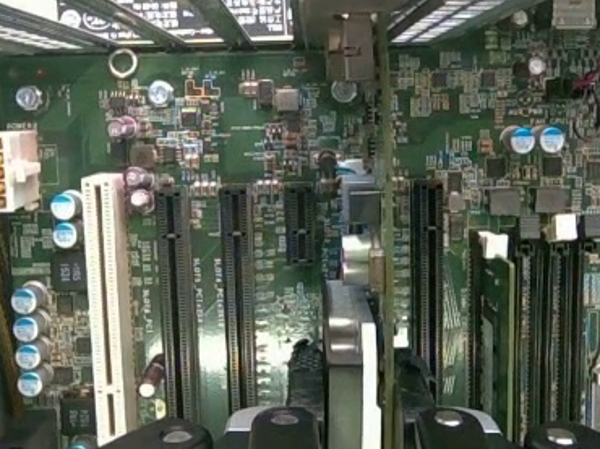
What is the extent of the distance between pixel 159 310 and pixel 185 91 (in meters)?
0.072

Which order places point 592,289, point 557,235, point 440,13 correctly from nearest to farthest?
point 440,13, point 557,235, point 592,289

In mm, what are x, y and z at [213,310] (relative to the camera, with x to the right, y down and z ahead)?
(-29, 28, 215)

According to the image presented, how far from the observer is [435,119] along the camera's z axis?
0.204 m

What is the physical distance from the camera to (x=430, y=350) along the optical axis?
0.215 meters

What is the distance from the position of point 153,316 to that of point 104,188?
4.7cm

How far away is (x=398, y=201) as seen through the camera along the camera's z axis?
0.207 m

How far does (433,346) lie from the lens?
0.214 meters

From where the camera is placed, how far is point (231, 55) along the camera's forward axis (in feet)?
0.660

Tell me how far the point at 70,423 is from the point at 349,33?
0.530ft

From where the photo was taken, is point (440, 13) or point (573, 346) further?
point (573, 346)

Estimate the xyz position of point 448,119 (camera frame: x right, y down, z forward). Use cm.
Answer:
(4.8, -3.4, 20.4)

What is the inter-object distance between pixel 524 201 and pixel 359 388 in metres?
0.099

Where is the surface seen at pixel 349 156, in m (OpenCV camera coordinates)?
(0.016, -0.022, 0.207)

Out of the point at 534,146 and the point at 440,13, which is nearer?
the point at 440,13

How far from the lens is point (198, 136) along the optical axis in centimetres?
20.6

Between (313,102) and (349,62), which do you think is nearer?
(349,62)

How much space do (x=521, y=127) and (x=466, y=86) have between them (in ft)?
0.074

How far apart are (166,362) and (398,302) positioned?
0.261 ft

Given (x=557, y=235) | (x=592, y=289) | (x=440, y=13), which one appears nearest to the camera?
(x=440, y=13)

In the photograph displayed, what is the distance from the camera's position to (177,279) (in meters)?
0.214

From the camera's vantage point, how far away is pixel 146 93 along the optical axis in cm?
20.3

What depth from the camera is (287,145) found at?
0.206 m
